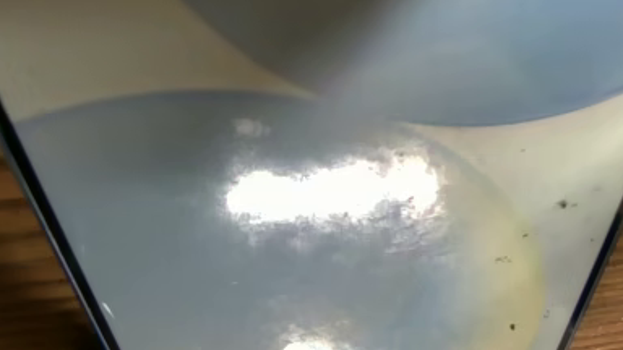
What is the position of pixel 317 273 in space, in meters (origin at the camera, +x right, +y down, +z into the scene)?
(0.001, 0.014, 0.073)

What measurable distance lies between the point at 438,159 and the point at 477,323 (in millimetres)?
38

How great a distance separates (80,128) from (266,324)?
4.0 centimetres

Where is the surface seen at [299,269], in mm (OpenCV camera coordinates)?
(-2, 13, 73)

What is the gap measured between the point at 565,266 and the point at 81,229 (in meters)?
0.070

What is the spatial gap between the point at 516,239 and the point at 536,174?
0.012m

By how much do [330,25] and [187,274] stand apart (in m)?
0.038

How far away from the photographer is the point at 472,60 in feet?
0.183

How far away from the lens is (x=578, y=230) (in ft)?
0.249

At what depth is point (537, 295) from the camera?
0.085m

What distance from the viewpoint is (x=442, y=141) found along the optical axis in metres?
0.062

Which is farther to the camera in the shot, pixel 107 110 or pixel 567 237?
pixel 567 237

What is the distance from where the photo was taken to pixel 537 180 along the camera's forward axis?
0.068 meters

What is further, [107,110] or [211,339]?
[211,339]

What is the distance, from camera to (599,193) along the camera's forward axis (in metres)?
0.071

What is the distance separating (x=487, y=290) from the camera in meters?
0.082

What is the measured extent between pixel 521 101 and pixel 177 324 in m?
0.055

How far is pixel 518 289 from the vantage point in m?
0.082

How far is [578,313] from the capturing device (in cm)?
9.0

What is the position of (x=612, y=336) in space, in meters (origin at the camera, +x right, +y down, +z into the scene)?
(0.071, 0.038, 0.116)
